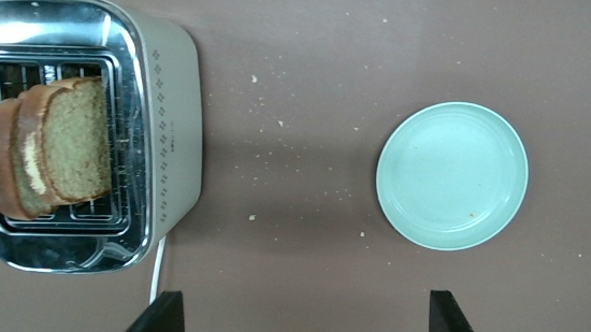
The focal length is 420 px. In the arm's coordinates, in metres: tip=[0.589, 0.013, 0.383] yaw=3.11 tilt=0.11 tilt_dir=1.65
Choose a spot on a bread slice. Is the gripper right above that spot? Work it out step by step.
Bread slice: pixel (14, 197)
Spot straight below the gripper: (323, 132)
Error right in the image ≈ -0.240 m
Error up in the image ≈ -0.008 m
Image right, in the arm's axes = (cos(yaw), sin(yaw)) = (cos(3.11), sin(3.11)) = (-1.000, 0.032)
Image up, in the arm's axes = (-sin(yaw), cos(yaw)) = (-0.032, -1.000)
Move = error right × image right + error up × image up = -0.240 × (-1.000, 0.032) + (-0.008) × (-0.032, -1.000) = (0.240, 0.000) m
Target = tip + move = (0.589, 0.013) + (0.240, 0.000) = (0.829, 0.013) m
Distance to move = √(0.240² + 0.000²) = 0.240 m
Lined up (within 0.02 m)? 0.240 ≥ 0.02, so no
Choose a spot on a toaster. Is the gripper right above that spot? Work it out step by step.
Toaster: pixel (47, 35)
Spot straight below the gripper: (323, 132)
Error right in the image ≈ -0.224 m
Error up in the image ≈ 0.117 m
Image right, in the arm's axes = (cos(yaw), sin(yaw)) = (cos(3.11), sin(3.11)) = (-1.000, 0.032)
Image up, in the arm's axes = (-sin(yaw), cos(yaw)) = (-0.032, -1.000)
Move = error right × image right + error up × image up = -0.224 × (-1.000, 0.032) + 0.117 × (-0.032, -1.000) = (0.220, -0.124) m
Target = tip + move = (0.589, 0.013) + (0.220, -0.124) = (0.809, -0.111) m
Distance to move = √(0.220² + (-0.124)²) = 0.253 m
Lined up (within 0.02 m)? 0.253 ≥ 0.02, so no
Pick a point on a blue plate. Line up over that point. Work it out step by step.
Blue plate: pixel (453, 167)
Spot straight below the gripper: (323, 132)
Error right in the image ≈ 0.173 m
Error up in the image ≈ -0.050 m
Image right, in the arm's axes = (cos(yaw), sin(yaw)) = (cos(3.11), sin(3.11)) = (-1.000, 0.032)
Image up, in the arm's axes = (-sin(yaw), cos(yaw)) = (-0.032, -1.000)
Move = error right × image right + error up × image up = 0.173 × (-1.000, 0.032) + (-0.050) × (-0.032, -1.000) = (-0.171, 0.056) m
Target = tip + move = (0.589, 0.013) + (-0.171, 0.056) = (0.418, 0.069) m
Distance to move = √((-0.171)² + 0.056²) = 0.180 m
Already lined up (within 0.02 m)? 0.180 ≥ 0.02, so no
